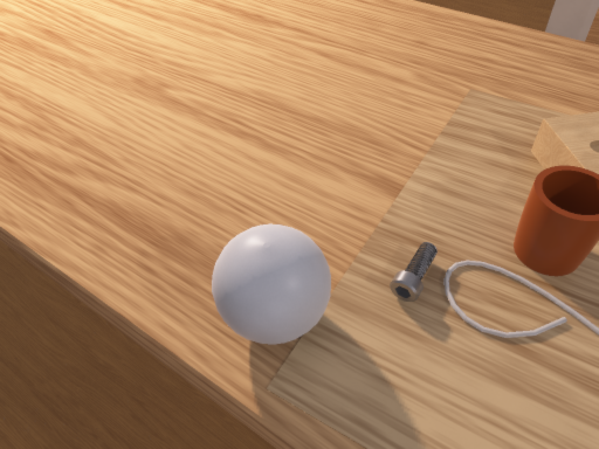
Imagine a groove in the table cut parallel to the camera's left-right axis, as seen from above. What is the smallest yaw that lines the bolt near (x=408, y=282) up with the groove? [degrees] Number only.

57

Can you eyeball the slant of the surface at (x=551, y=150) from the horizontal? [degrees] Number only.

90

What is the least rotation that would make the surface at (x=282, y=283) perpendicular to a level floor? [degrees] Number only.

53

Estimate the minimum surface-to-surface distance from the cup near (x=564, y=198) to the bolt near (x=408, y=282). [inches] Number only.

2

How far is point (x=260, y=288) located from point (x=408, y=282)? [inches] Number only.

4

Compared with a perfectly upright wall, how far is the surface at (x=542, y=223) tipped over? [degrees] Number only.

1

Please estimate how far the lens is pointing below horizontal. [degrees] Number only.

47

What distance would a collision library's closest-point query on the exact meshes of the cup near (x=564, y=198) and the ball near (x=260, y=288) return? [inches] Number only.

5

